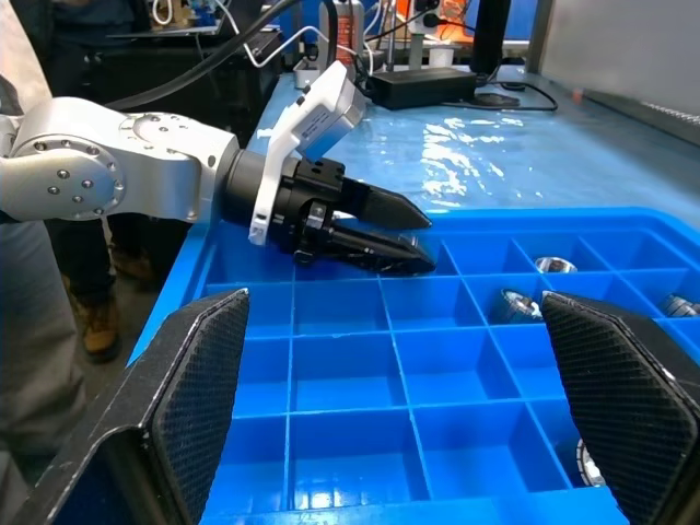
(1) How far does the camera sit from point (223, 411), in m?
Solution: 0.084
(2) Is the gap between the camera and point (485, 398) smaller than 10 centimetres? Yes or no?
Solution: No
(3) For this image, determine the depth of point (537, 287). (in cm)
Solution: 28.0
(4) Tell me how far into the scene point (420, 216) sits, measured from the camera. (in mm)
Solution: 297
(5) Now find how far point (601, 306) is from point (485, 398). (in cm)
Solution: 16.4
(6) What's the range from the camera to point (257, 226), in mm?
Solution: 264
